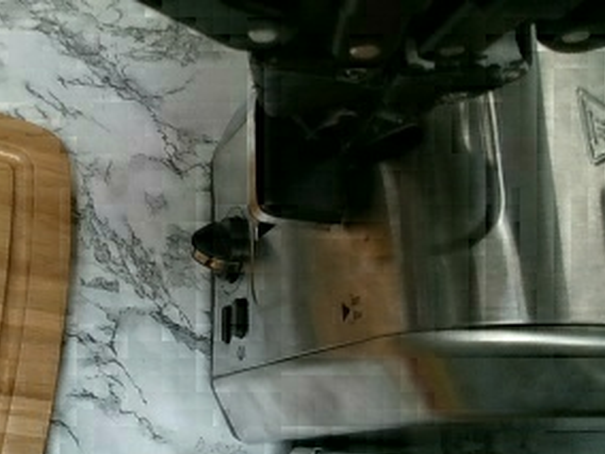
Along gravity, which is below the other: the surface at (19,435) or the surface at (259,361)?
The surface at (19,435).
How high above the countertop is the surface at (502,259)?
180 mm.
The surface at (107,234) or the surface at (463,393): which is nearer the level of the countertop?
The surface at (107,234).
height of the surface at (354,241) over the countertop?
146 mm.
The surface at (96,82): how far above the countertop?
0 mm.
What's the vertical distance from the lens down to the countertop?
308 mm.
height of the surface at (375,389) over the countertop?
142 mm.
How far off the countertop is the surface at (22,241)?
18 mm.
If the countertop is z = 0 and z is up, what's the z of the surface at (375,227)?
154 mm.
